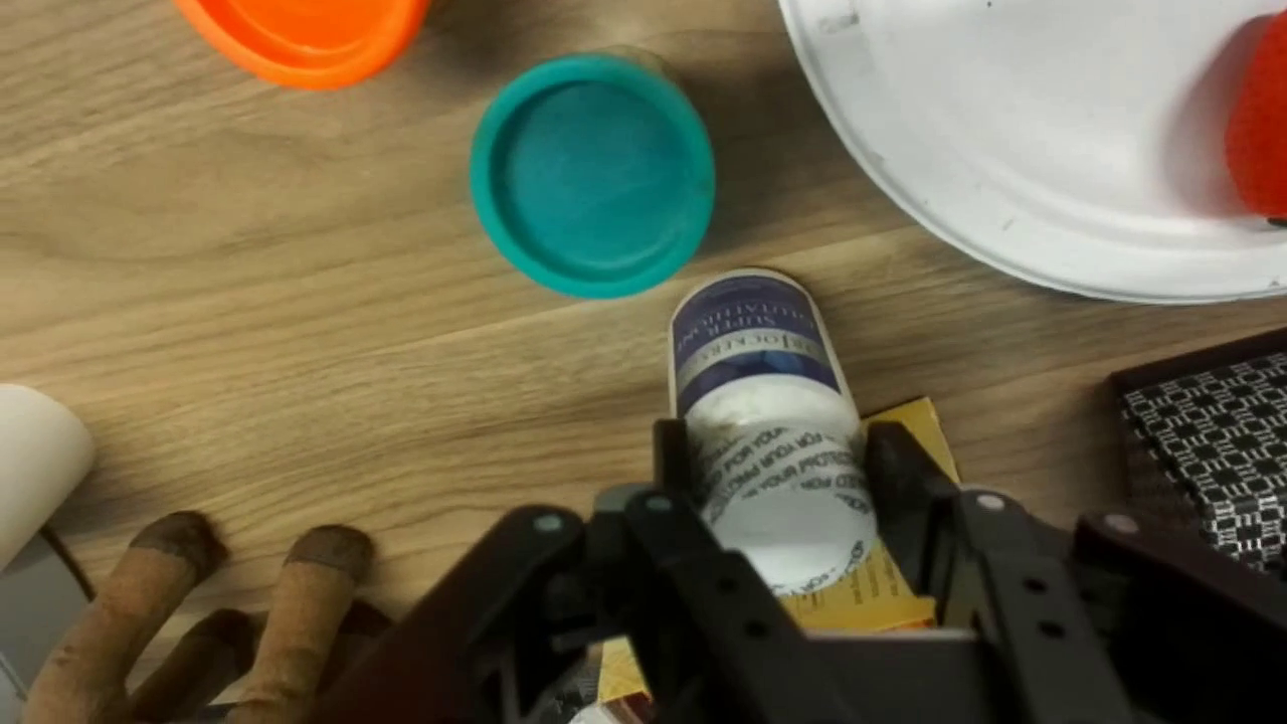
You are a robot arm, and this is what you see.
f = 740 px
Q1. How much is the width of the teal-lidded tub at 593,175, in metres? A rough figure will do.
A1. The real width of the teal-lidded tub at 593,175 is roughly 0.05 metres.

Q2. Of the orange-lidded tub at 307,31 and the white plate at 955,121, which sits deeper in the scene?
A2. Ranking the orange-lidded tub at 307,31 and the white plate at 955,121 by depth, the farther comes out as the white plate.

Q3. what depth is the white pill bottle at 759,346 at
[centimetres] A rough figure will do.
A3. Relative to the camera, the white pill bottle at 759,346 sits at a depth of 18 centimetres.

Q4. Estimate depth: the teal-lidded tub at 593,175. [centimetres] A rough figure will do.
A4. Looking through the camera, the teal-lidded tub at 593,175 is about 15 centimetres away.

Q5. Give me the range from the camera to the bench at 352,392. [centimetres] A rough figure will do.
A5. Seen from the camera, the bench at 352,392 lies at a depth of 26 centimetres.

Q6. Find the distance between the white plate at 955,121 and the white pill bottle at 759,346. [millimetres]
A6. The white plate at 955,121 and the white pill bottle at 759,346 sit about 74 millimetres from each other.

